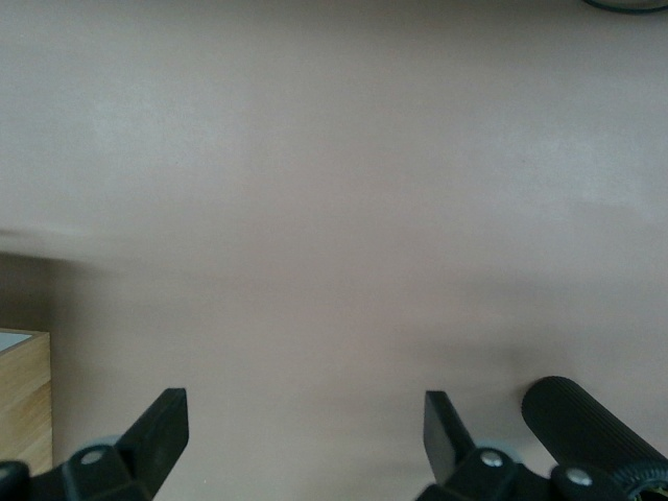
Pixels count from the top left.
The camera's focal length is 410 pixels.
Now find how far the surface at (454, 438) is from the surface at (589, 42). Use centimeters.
60.1
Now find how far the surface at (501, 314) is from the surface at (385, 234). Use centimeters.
20.6
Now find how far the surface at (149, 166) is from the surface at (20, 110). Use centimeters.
18.4
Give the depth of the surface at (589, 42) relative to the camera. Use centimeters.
52.2
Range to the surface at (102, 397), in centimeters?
59.9
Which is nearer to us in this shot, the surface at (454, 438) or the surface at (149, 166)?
surface at (454, 438)
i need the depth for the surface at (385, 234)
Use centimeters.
56.2
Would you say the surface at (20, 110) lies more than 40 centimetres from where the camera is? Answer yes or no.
yes
